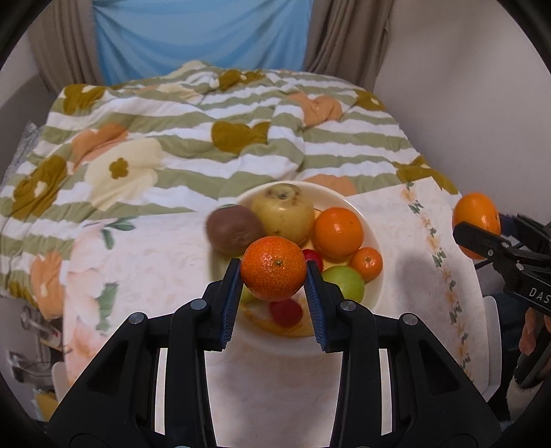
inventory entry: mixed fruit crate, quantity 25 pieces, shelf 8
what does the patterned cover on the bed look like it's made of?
it looks like it's made of soft fabric.
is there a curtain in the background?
yes, there is
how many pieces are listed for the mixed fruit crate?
the entry lists 25 pieces.
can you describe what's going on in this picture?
a black gripper is holding an orange fruit above a pale dish filled with different fruits. the dish sits on a bed with a patterned cover in green, white and orange. at the right, a hand is near another black gripper that also has an orange fruit.
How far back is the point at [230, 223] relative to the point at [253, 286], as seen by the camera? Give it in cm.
approx. 6.7 cm
